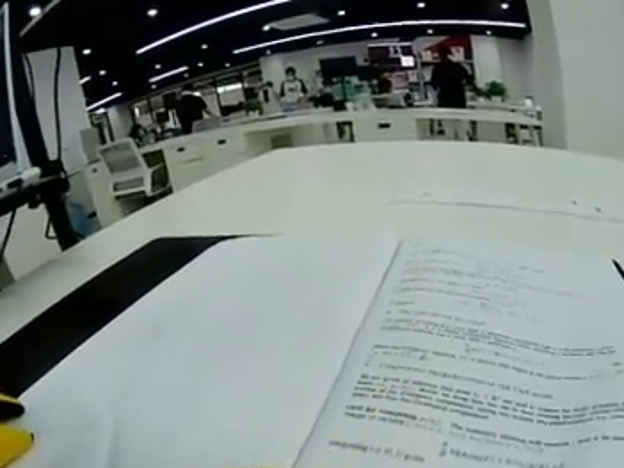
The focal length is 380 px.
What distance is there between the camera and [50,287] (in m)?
0.346

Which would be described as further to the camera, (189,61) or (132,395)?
(189,61)

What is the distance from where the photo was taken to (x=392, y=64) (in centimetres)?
458.4

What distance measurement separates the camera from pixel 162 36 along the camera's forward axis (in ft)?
16.185

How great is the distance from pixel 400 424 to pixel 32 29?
16.655 ft

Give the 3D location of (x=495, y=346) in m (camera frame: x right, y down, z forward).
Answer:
(0.092, 0.049, 0.163)

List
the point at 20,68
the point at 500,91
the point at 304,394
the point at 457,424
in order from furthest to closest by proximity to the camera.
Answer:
the point at 500,91 > the point at 20,68 > the point at 304,394 > the point at 457,424

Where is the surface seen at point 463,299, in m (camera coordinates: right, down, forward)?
(0.089, 0.034, 0.206)

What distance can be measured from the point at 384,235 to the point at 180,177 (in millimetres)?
2686

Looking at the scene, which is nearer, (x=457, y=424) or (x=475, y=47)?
(x=457, y=424)

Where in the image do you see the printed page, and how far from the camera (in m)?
(516, 411), 0.122 m

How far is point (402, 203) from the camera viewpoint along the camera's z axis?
0.429 metres

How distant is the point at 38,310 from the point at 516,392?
1.281 feet

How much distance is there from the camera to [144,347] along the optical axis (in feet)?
0.672

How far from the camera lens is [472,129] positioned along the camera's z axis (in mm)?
4282

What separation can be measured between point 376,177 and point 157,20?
18.367 ft

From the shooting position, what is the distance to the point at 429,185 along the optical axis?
50.1cm

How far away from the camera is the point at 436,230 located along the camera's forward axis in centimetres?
34.1
